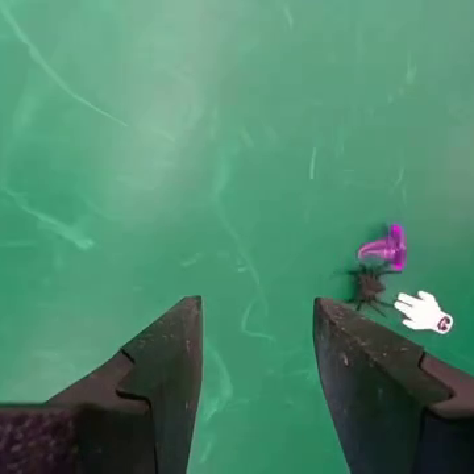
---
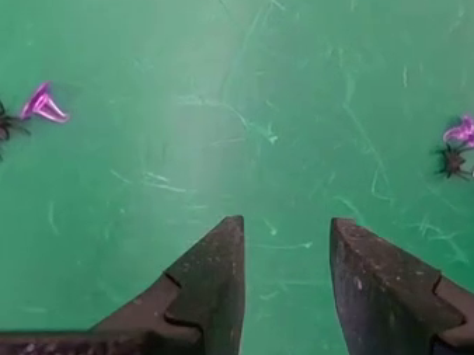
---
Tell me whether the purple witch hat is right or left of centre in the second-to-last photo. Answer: right
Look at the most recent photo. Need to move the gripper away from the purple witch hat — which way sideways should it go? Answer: right
